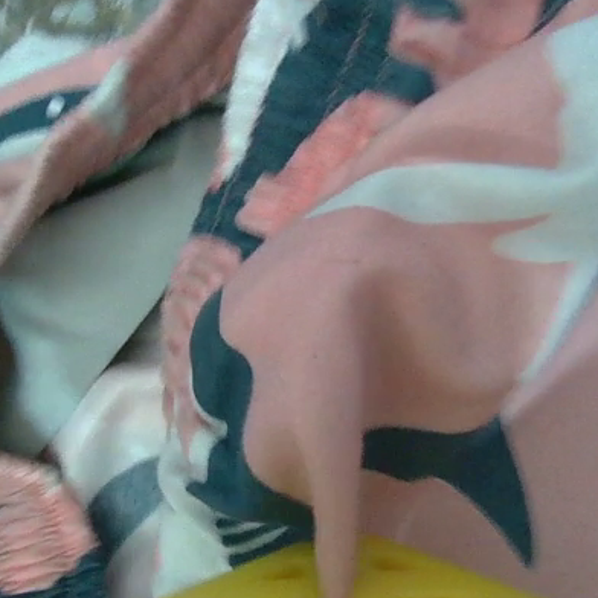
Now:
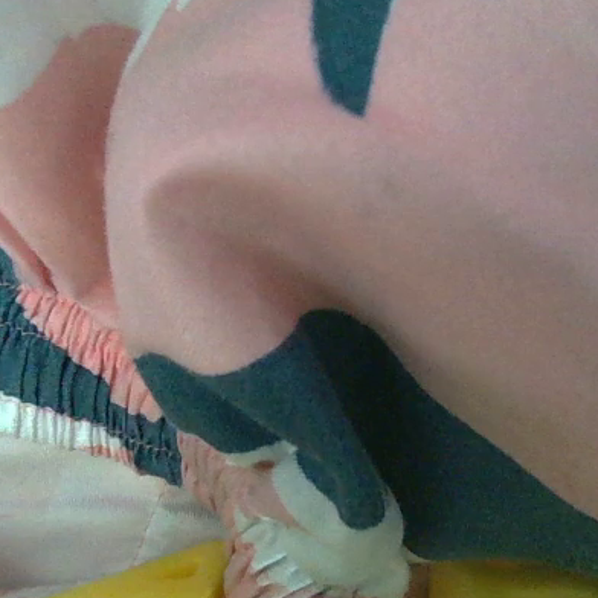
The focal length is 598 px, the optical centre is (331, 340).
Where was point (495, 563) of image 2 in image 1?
on the gripper
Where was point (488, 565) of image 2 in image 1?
on the gripper
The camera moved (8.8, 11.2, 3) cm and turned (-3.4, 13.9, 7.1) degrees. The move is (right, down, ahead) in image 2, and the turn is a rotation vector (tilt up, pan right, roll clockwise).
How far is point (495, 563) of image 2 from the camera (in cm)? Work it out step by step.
In image 1: it moves with the camera, so can't triangulate
Depth ≈ 7.8 cm
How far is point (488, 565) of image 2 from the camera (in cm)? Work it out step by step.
In image 1: it moves with the camera, so can't triangulate
Depth ≈ 7.7 cm
